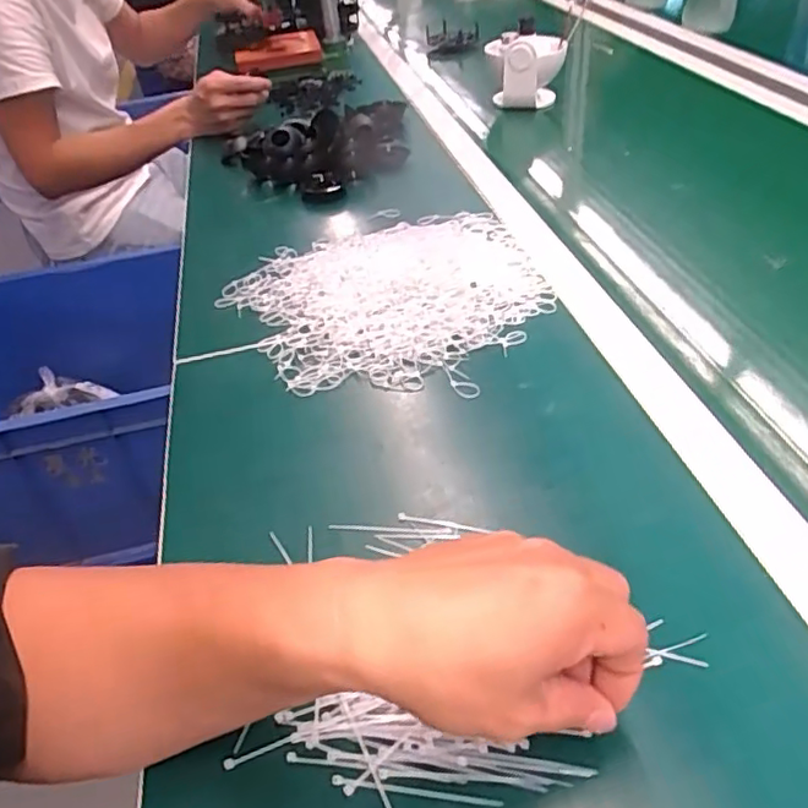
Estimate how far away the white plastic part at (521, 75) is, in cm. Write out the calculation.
Edges: (483, 52), (567, 52)
Actual size ≈ 12.5 cm
Size in the image = 567 - 483 = 84 px
Focal length ≈ 680 px
Depth = focal length · actual size / size in the image = 680 · 12.5 / 84 = 101.2 cm
